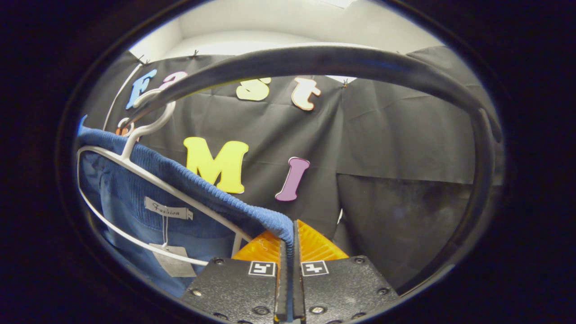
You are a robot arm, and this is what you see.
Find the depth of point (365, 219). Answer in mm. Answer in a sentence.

From the lens, point (365, 219) is about 582mm away.

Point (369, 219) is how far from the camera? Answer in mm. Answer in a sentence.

The camera is separated from point (369, 219) by 561mm.

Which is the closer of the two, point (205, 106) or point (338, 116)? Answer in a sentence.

When point (205, 106) and point (338, 116) are compared by distance to the camera, the closer is point (205, 106).

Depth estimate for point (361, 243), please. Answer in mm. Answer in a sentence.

The range from the camera to point (361, 243) is 564mm.

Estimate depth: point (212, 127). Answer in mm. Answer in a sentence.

Point (212, 127) lies at roughly 655mm from the camera.

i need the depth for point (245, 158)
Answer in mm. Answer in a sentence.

From the viewpoint of this photo, point (245, 158) is 715mm away.

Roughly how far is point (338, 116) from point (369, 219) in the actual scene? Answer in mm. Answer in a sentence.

Measured in 3D, the distance from point (338, 116) to point (369, 219) is 741mm.

